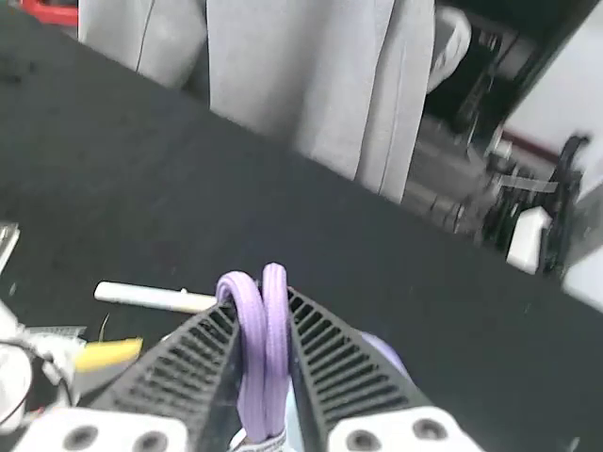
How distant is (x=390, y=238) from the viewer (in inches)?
18.84

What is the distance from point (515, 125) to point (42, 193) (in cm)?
170.1

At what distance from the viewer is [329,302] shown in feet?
1.396

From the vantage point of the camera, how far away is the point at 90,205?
0.465 metres

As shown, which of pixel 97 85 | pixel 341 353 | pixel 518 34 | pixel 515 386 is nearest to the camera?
pixel 341 353

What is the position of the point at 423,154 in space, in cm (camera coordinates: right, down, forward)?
(48.7, -25.8, 164.2)

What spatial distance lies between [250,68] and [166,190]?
0.904ft

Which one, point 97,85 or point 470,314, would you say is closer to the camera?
point 470,314

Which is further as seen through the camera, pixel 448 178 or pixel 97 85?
pixel 448 178

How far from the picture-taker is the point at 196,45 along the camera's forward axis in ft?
2.329

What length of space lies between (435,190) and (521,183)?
0.990 feet

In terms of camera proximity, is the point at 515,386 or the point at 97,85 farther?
the point at 97,85

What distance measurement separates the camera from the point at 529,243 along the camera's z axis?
1237mm

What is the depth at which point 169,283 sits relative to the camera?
1.379 feet

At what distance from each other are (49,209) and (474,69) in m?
1.398

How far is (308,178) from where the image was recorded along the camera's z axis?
0.517 meters

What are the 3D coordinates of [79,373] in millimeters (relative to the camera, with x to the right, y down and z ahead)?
(-179, 125, 354)

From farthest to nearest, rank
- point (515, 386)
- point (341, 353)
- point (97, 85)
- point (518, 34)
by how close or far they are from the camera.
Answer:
point (518, 34) > point (97, 85) > point (515, 386) > point (341, 353)

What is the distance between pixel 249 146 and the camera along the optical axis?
0.537 metres

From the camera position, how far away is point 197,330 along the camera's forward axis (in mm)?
107

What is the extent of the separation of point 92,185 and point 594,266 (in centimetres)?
112.2

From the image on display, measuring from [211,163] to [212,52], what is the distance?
0.785 feet

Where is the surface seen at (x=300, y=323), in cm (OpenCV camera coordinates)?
(0.1, 2.7, 11.2)
